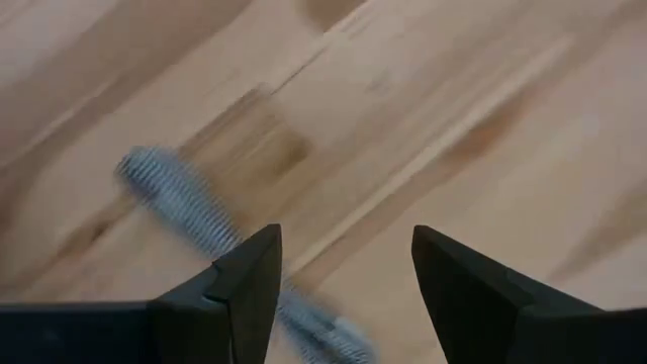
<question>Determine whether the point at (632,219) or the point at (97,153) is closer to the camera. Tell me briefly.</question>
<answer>The point at (97,153) is in front.</answer>
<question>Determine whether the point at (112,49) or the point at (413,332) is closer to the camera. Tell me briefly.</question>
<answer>The point at (112,49) is in front.</answer>
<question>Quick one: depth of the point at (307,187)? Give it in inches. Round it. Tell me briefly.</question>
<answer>Roughly 7 inches from the viewpoint.</answer>
